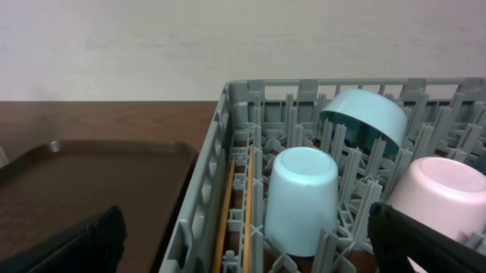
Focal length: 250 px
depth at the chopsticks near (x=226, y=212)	28.8 cm.
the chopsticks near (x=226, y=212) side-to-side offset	1.7 cm left.
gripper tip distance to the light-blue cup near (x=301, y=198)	12.3 cm.
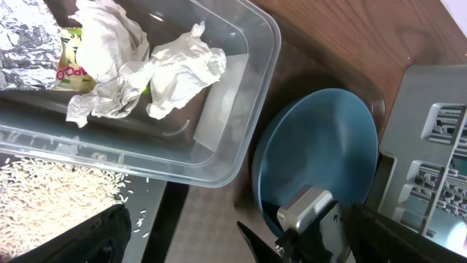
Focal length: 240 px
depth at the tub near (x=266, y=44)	18.0 cm.
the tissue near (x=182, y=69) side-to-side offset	4.0 cm left.
